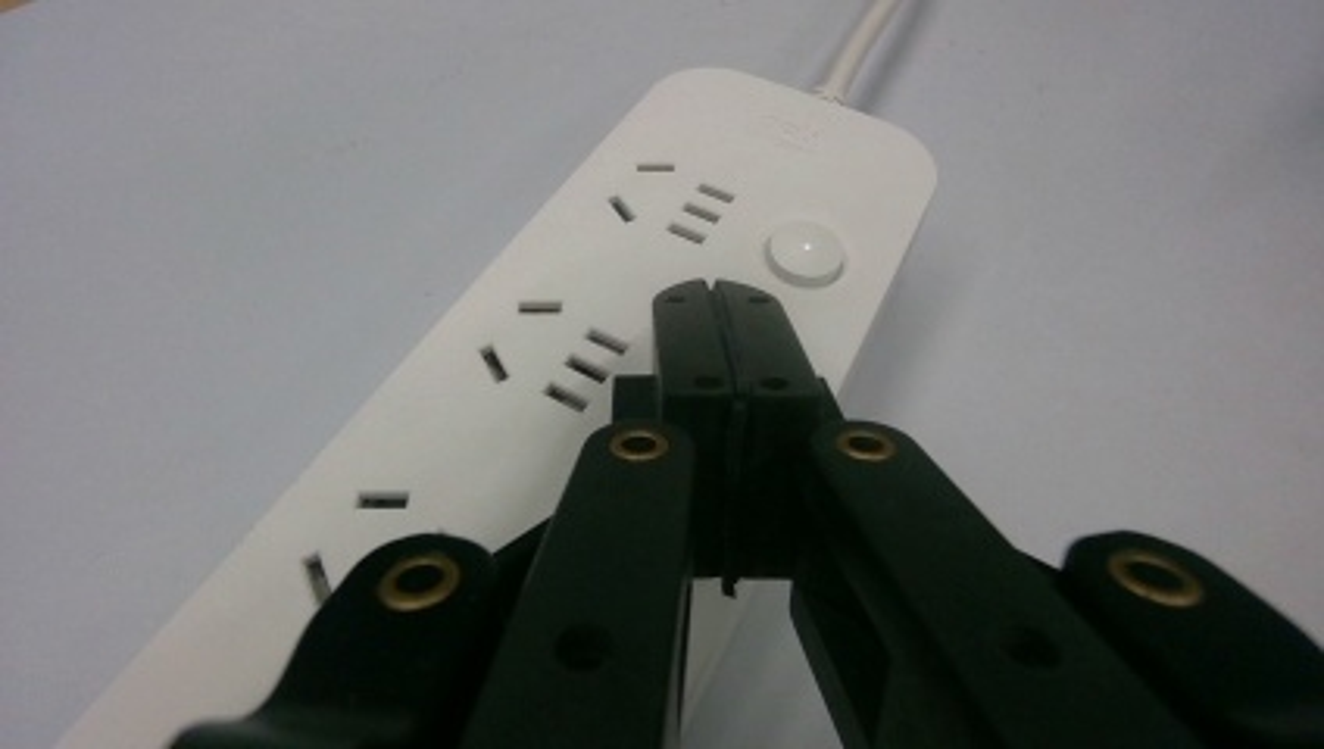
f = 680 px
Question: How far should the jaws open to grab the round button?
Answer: 15mm.

